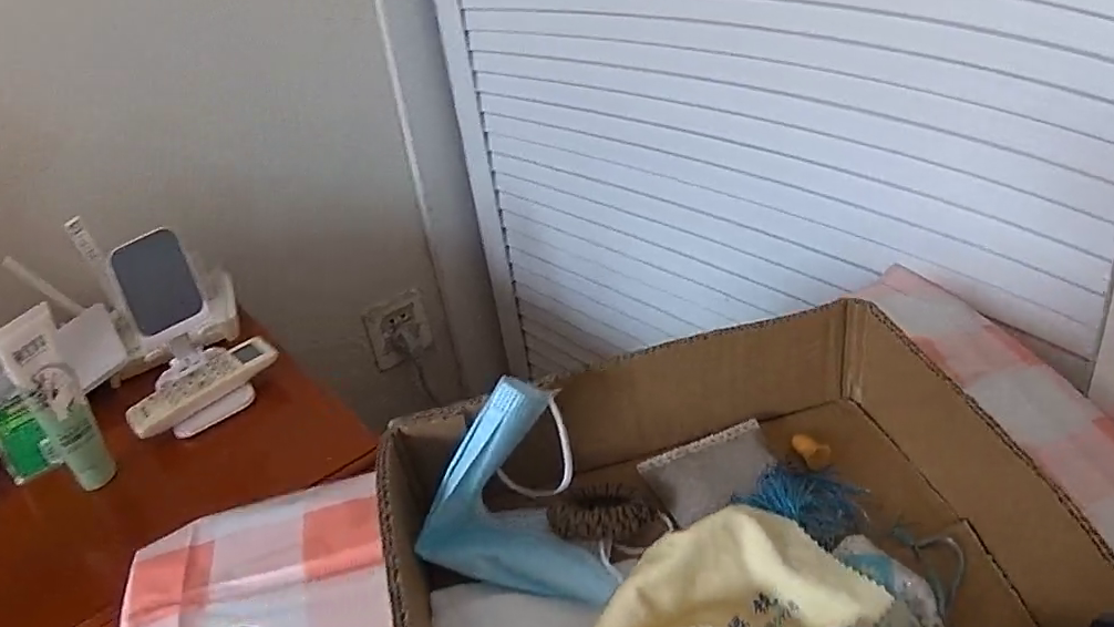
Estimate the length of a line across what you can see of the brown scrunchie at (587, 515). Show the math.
Real size ≈ 4.7 cm
Opposite edges: (547, 520), (653, 509)
Apparent size = √((653 - 547)² + (520 - 509)²) = 107 px
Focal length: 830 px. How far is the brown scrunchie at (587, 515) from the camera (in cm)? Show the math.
Depth = focal length × real size / apparent size = 830 × 4.7 / 107 = 36.5 cm
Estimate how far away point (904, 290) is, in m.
0.52
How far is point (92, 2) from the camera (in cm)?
62.9
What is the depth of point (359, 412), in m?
1.06
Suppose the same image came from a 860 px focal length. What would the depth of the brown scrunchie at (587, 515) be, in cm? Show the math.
Depth = focal length × real size / apparent size = 860 × 4.7 / 107 = 37.8 cm
